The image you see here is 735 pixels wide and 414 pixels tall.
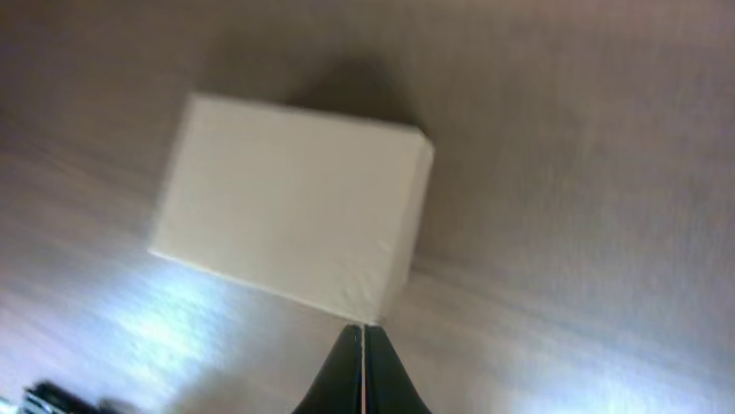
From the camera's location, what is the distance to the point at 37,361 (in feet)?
1.76

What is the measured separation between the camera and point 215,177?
30.8cm

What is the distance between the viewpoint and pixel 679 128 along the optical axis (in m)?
0.30

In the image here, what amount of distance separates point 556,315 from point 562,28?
0.25 meters

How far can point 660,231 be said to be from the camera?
1.001 ft

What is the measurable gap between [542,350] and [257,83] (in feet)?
1.27

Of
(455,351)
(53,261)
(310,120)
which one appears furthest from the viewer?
(53,261)

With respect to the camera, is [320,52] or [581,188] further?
[320,52]

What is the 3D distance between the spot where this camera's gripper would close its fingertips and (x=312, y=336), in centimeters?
33.1

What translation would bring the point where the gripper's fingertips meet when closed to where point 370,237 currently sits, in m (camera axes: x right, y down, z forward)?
(0.005, -0.012, 0.176)

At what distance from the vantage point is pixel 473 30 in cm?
33.5

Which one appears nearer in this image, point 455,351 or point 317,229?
point 317,229

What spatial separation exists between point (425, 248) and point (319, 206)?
0.423 feet

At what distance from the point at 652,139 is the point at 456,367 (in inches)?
10.39

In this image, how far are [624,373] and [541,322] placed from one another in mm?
77

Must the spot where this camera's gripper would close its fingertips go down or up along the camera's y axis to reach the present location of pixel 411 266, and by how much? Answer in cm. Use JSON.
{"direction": "down", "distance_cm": 2.5}

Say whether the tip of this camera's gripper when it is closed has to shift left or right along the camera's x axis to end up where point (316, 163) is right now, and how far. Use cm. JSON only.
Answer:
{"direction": "left", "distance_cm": 3.6}

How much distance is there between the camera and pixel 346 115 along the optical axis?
0.38 metres

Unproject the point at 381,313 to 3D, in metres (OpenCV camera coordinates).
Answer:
(0.013, 0.079, 0.275)

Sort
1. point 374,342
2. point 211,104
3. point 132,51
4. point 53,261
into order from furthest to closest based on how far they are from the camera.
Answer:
1. point 53,261
2. point 132,51
3. point 211,104
4. point 374,342

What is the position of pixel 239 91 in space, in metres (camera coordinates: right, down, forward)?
(-0.137, -0.126, 0.409)

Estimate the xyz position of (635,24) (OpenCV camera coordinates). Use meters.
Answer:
(0.221, -0.147, 0.300)

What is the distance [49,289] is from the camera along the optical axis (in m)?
0.52

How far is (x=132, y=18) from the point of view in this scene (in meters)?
0.45

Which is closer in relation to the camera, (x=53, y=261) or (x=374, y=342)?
(x=374, y=342)

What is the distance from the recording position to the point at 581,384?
0.33m

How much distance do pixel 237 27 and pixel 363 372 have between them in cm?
42.2
